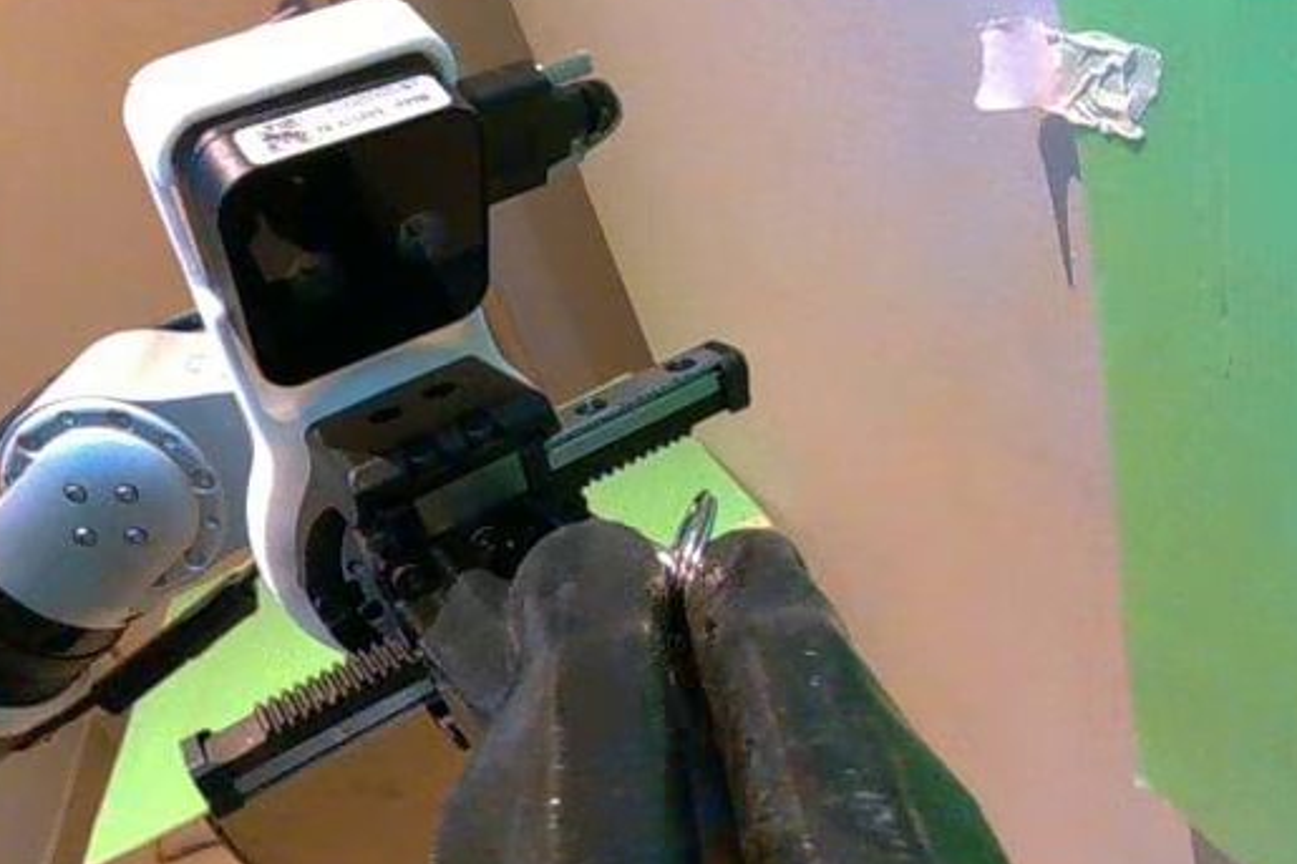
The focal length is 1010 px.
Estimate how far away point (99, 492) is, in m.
0.239
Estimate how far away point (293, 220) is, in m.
0.148
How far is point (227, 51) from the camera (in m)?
0.154
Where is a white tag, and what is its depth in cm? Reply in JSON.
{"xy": [401, 99], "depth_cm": 14.9}
